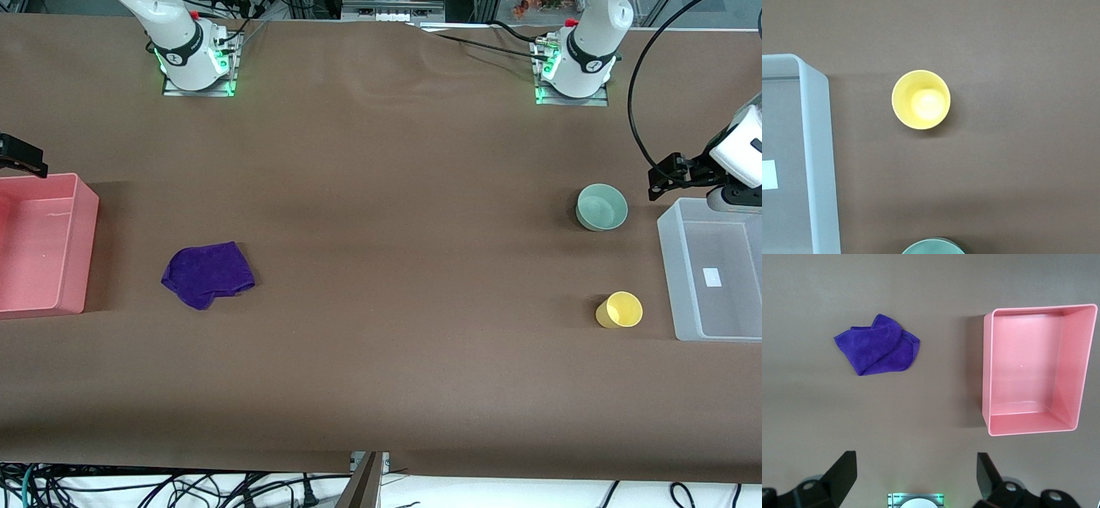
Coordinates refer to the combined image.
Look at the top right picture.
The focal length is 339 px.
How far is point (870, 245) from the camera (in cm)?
54.2
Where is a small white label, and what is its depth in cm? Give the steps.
Location: (766, 174)
Endpoints: (763, 161), (766, 189)
Span in pixels = √((766 − 763)² + (189 − 161)²) = 28 px
True span ≈ 4.5 cm
Distance from the camera = focal length × true span / span in pixels = 339 × 4.5 / 28 = 54.5 cm
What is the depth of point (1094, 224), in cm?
53.9
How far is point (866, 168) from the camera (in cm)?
52.9
